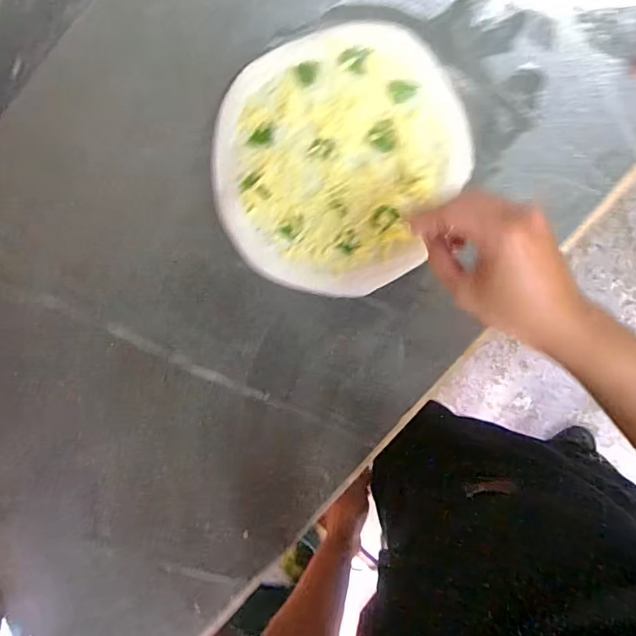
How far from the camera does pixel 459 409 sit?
4.799ft

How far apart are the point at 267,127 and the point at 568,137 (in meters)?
0.334

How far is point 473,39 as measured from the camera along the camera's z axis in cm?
50.9

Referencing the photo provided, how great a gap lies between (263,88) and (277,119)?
38 mm

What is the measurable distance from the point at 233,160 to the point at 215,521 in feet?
1.431

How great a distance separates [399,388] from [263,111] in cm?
35.3

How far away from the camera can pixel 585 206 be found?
51.8 centimetres

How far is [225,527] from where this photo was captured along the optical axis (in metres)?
0.603

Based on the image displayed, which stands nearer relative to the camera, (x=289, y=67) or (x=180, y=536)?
(x=289, y=67)

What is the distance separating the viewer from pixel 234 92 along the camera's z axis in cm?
54.3

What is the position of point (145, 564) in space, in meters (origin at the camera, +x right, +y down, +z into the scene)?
(-0.217, 0.309, 0.622)

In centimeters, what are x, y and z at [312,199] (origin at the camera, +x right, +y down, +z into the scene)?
(-0.7, -13.6, 54.6)

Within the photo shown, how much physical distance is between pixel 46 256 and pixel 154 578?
415 mm

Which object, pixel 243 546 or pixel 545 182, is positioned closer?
pixel 545 182

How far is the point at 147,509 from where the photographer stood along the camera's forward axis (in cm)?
61.4

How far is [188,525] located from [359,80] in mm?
569

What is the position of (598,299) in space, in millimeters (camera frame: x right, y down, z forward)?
(830, -57, 1414)

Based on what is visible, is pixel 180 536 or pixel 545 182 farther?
pixel 180 536

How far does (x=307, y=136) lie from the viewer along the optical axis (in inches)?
21.22

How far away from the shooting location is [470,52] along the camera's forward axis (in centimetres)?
50.9

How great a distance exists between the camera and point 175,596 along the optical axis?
2.046 feet
